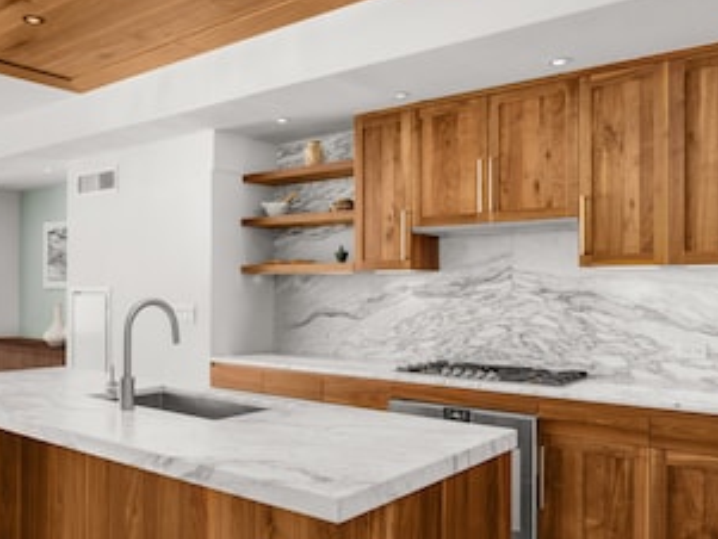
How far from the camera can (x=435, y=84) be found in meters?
3.56

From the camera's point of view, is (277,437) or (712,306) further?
(712,306)

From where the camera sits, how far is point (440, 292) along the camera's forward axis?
13.7ft

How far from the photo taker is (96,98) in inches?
183

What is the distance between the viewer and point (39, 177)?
6331mm

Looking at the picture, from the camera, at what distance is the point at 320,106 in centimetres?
395

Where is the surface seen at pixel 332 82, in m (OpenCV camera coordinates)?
(-0.14, -0.90, 3.51)

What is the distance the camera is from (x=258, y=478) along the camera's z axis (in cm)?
150

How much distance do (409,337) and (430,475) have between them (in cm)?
268

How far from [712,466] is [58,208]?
5976 mm

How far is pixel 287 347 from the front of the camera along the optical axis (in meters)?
4.88

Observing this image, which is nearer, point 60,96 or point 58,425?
point 58,425

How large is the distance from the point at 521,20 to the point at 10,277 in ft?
20.1

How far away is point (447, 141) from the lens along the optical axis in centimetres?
378

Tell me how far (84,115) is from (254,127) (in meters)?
1.25

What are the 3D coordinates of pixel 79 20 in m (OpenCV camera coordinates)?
(-1.11, -0.99, 2.79)

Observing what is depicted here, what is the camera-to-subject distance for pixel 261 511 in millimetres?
1731

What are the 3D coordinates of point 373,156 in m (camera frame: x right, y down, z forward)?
(0.06, -0.63, 4.07)

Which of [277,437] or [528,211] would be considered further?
[528,211]

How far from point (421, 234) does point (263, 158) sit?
4.66ft

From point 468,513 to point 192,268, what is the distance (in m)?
3.13

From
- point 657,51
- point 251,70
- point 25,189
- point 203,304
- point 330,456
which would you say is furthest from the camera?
point 25,189

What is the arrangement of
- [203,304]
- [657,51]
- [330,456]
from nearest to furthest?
1. [330,456]
2. [657,51]
3. [203,304]
